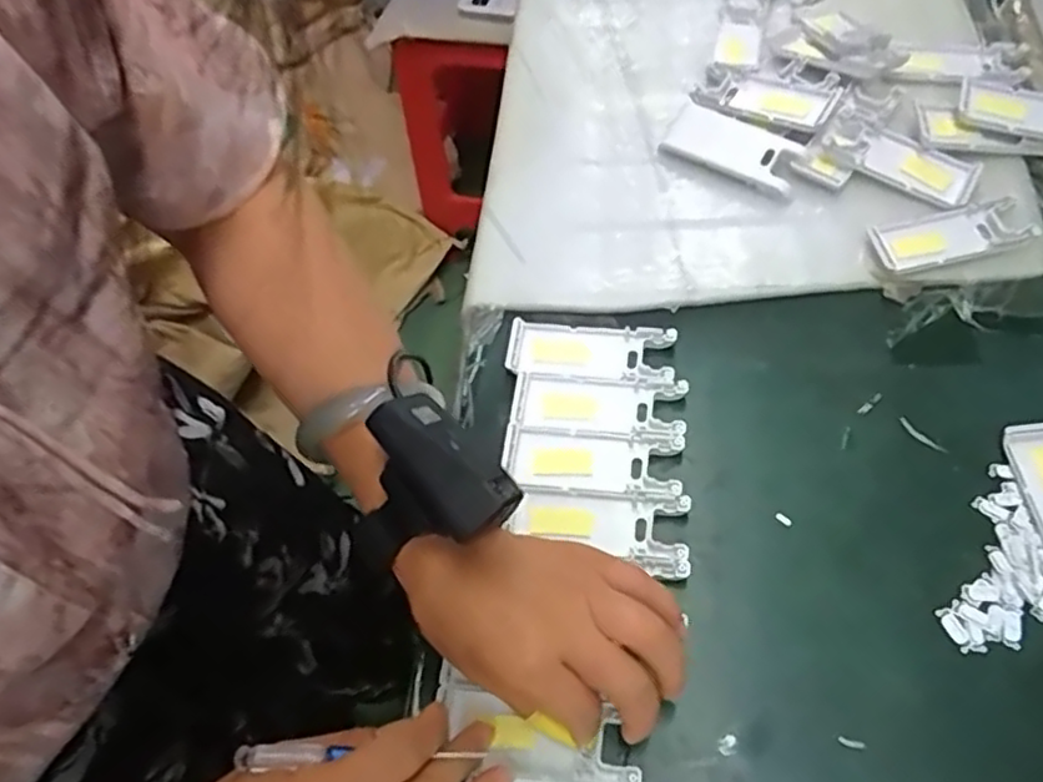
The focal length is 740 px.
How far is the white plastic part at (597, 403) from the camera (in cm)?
45.6
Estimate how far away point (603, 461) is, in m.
0.436
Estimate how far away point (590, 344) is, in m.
0.470
